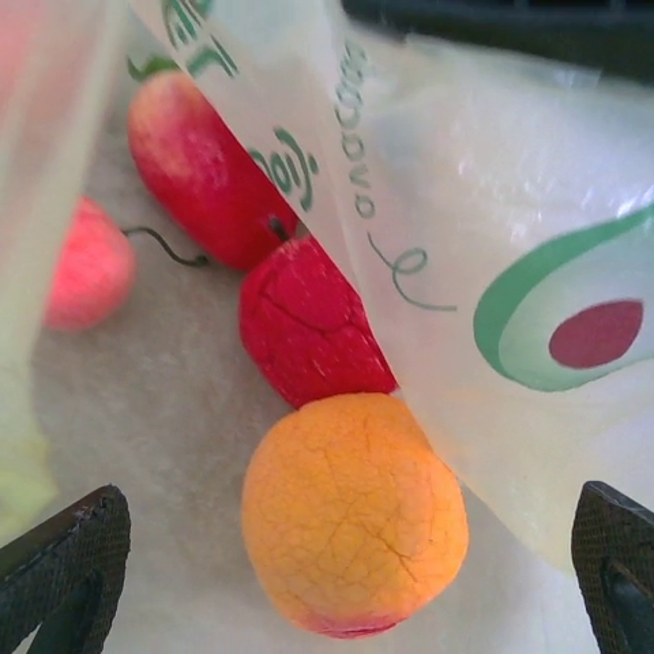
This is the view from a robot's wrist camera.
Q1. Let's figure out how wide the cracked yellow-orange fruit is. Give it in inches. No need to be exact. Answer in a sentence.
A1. My estimate is 2 in.

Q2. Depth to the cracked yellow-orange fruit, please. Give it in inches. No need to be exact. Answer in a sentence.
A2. That's 5 in.

